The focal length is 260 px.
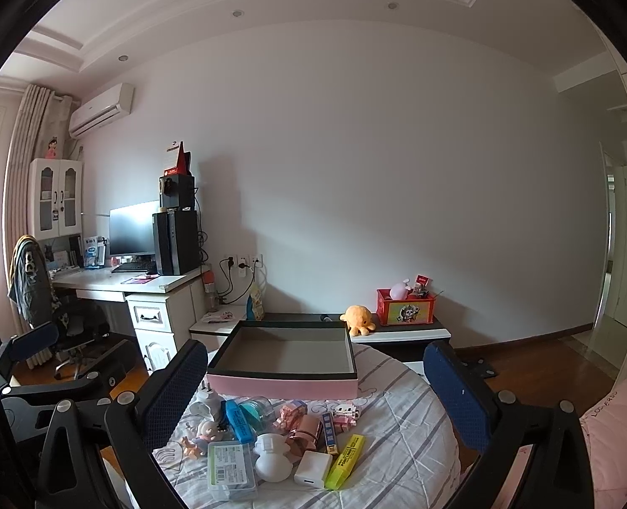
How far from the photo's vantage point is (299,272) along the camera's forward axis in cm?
158.4

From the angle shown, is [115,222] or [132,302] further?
[115,222]

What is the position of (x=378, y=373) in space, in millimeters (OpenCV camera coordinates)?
(133, 240, 475)

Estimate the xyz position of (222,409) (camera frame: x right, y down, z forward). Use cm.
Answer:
(-14.9, 25.0, 34.7)

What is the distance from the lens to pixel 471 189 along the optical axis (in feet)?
4.786

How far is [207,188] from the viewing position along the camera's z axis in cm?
155.2

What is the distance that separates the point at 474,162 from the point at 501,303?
1042 millimetres

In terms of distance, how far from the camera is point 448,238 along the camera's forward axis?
1.506 m

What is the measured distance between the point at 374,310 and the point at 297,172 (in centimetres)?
97.8

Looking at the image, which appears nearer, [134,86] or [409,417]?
[409,417]

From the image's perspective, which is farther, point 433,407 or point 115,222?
point 115,222

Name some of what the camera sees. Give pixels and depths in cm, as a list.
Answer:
- striped cloth (403,423): 32.6 cm

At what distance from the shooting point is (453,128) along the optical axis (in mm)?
1418

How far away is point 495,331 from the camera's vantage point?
1560 mm

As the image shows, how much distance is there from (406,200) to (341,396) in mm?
1344

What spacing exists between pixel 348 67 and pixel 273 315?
1730mm

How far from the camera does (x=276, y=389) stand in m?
0.405

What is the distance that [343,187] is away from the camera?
1510 millimetres
